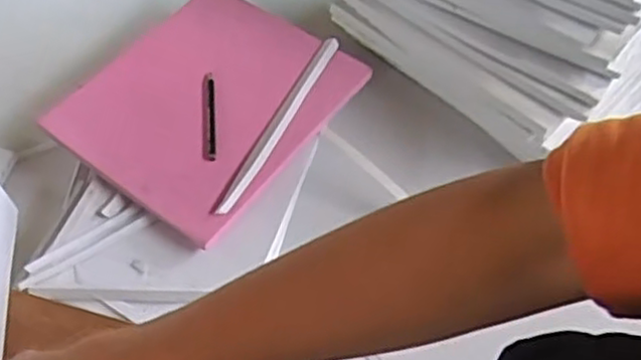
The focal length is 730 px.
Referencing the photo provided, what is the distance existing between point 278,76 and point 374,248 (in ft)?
1.521

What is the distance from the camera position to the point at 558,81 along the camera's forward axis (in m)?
0.718

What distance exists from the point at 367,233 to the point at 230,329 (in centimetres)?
6.9

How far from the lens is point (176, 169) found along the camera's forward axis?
0.673 metres

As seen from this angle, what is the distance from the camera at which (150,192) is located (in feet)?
2.161

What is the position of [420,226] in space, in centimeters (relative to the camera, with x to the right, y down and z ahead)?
(3.9, 1.9, 30.3)

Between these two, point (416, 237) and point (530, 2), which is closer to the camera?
point (416, 237)

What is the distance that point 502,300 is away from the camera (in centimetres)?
31.6

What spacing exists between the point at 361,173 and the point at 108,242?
0.255 meters

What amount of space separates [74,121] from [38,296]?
17.4 cm

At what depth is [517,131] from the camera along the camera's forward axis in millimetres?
734

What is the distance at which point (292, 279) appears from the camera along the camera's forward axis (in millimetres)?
300

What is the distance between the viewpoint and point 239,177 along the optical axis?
26.76 inches

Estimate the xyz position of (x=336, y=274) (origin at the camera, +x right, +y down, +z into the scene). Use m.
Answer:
(0.005, 0.038, 0.300)

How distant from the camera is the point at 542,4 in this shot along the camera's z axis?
2.306 ft

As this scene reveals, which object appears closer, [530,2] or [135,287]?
[135,287]

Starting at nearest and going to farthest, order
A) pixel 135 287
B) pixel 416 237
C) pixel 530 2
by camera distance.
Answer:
1. pixel 416 237
2. pixel 135 287
3. pixel 530 2

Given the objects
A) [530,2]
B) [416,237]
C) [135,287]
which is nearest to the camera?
[416,237]

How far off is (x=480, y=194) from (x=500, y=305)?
1.89 inches

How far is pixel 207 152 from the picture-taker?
2.255 feet

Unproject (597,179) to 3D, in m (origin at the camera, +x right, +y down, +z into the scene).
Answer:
(0.094, 0.000, 0.268)

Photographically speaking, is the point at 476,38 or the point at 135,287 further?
the point at 476,38

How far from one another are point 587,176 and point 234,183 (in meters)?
0.441
